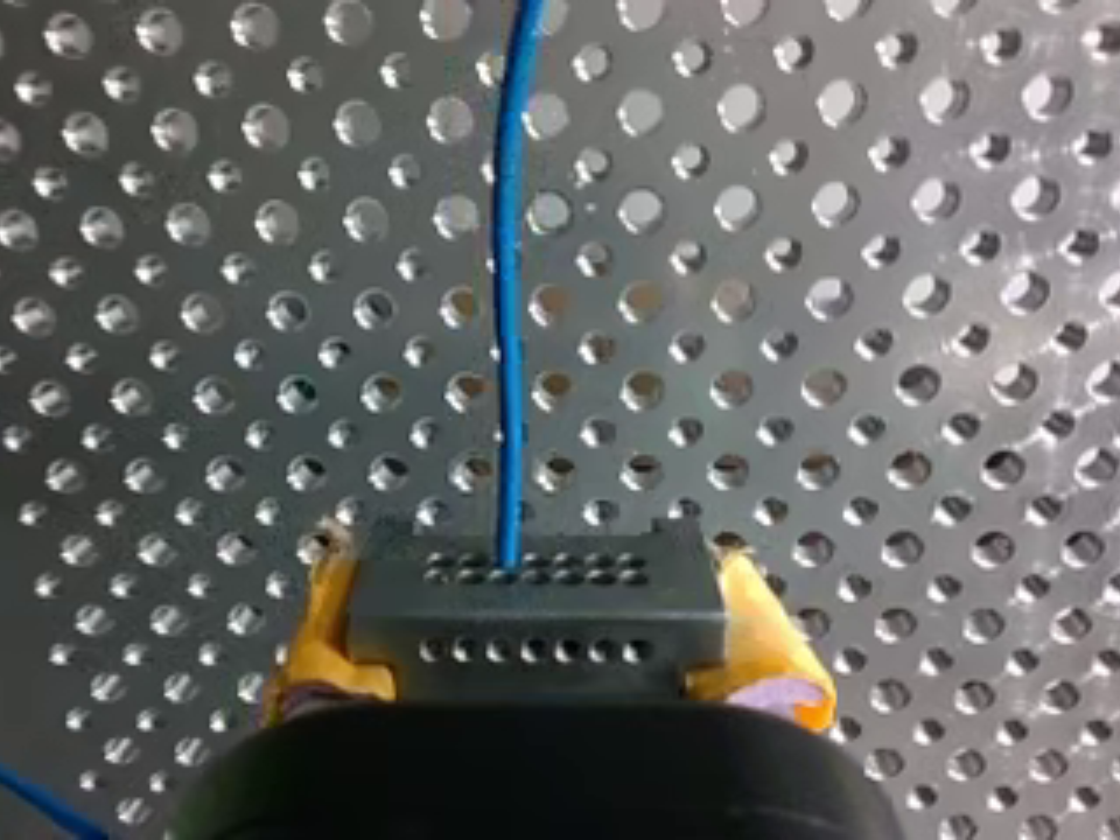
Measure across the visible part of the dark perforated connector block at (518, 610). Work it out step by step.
Real span ≈ 4.0 cm
Opposite edges: (351, 610), (722, 610)
Apparent span = 722 − 351 = 371 px
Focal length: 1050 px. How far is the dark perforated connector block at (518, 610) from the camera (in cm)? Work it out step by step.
Depth = focal length × real span ÷ apparent span = 1050 × 4.0 ÷ 371 = 11.3 cm
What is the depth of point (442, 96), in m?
0.22
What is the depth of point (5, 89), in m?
0.23
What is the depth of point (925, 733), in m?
0.27
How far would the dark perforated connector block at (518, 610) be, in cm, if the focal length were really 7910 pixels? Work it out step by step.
Depth = focal length × real span ÷ apparent span = 7910 × 4.0 ÷ 371 = 85.3 cm
